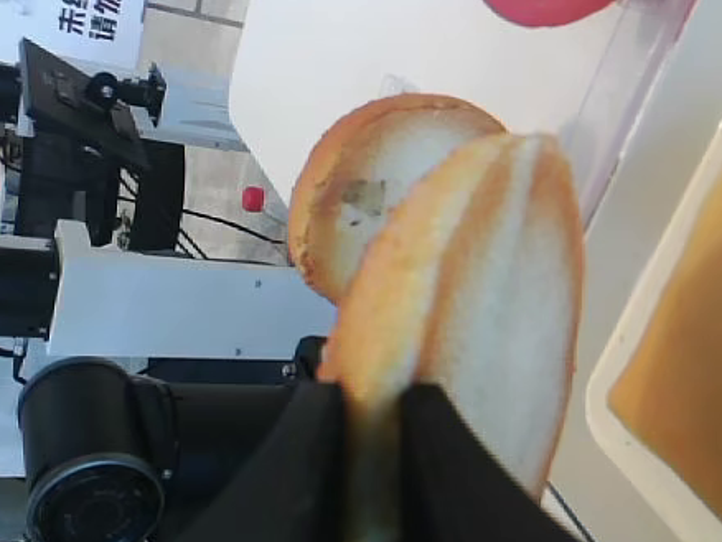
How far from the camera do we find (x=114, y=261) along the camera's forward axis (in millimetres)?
913

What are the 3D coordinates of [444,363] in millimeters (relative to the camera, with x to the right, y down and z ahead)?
(12, 14, 120)

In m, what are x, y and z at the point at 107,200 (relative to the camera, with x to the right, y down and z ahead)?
(-0.830, -0.233, 2.661)

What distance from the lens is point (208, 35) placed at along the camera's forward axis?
2.781 m

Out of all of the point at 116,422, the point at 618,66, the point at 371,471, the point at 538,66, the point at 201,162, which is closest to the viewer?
the point at 371,471

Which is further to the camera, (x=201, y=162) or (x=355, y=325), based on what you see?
(x=201, y=162)

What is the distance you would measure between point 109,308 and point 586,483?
72.9cm

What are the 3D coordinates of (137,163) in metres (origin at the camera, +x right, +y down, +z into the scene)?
(-0.310, -0.149, 1.124)

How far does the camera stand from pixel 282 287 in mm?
1007

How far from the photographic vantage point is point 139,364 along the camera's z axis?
96.0 centimetres

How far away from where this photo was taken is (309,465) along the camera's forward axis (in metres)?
0.092

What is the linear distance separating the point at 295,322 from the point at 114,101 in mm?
429

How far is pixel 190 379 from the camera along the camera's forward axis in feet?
3.270

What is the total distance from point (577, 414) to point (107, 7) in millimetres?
2595

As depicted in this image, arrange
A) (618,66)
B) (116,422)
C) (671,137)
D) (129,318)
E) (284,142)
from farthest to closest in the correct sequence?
(129,318) → (284,142) → (116,422) → (618,66) → (671,137)

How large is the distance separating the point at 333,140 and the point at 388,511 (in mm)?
190

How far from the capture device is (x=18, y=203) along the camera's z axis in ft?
8.682

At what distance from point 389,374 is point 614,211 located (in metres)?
0.178

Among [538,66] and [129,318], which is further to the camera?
[129,318]

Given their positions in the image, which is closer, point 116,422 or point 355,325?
point 355,325

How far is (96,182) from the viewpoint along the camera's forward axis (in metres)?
2.649

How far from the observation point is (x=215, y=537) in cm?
7.7

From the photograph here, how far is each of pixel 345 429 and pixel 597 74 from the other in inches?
9.19
